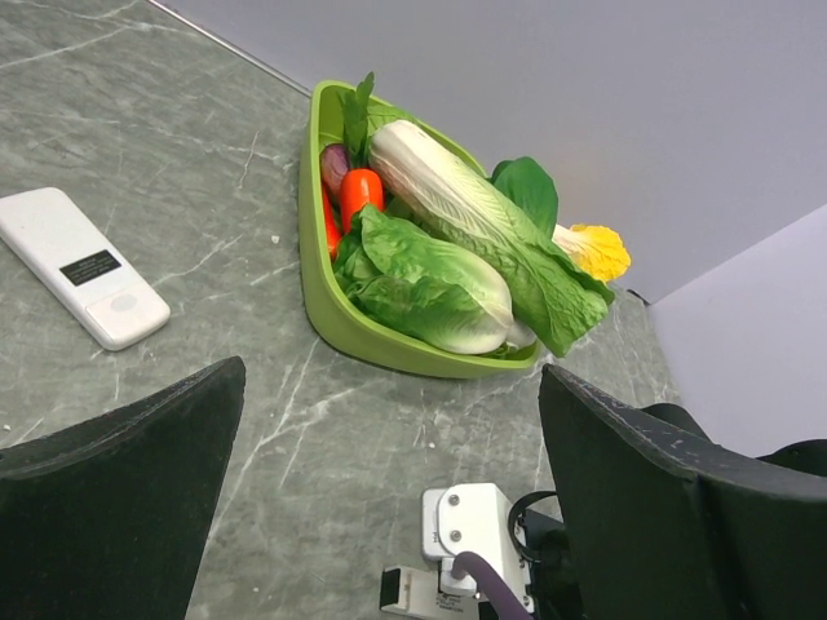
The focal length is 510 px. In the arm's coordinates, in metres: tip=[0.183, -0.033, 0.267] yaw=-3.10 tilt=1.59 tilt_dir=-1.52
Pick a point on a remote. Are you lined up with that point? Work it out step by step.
Remote: at (44, 226)
Going straight down, the gripper lands at: (147, 561)
Error right in the picture ≈ -0.143 m
Error up in the picture ≈ 0.195 m
Picture right, in the arm's axes = (cos(yaw), sin(yaw)) = (cos(-3.10), sin(-3.10)) = (-0.999, -0.042)
Picture up, in the arm's axes = (-sin(yaw), cos(yaw)) = (0.042, -0.999)
Move = error right * picture right + error up * picture up = -0.143 * (-0.999, -0.042) + 0.195 * (0.042, -0.999) = (0.151, -0.189) m
New position = tip + move = (0.183, -0.033) + (0.151, -0.189) = (0.334, -0.222) m
Length of the move = sqrt(0.151^2 + (-0.189)^2) = 0.242 m
Lined up (within 0.02 m)? 0.242 >= 0.02, so no
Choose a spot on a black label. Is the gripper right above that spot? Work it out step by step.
Black label: at (84, 270)
Going straight down, the gripper lands at: (147, 561)
Error right in the picture ≈ -0.108 m
Error up in the picture ≈ 0.172 m
Picture right, in the arm's axes = (cos(yaw), sin(yaw)) = (cos(-3.10), sin(-3.10)) = (-0.999, -0.042)
Picture up, in the arm's axes = (-sin(yaw), cos(yaw)) = (0.042, -0.999)
Move = error right * picture right + error up * picture up = -0.108 * (-0.999, -0.042) + 0.172 * (0.042, -0.999) = (0.115, -0.167) m
New position = tip + move = (0.183, -0.033) + (0.115, -0.167) = (0.298, -0.200) m
Length of the move = sqrt(0.115^2 + (-0.167)^2) = 0.203 m
Lined up (within 0.02 m)? 0.203 >= 0.02, so no
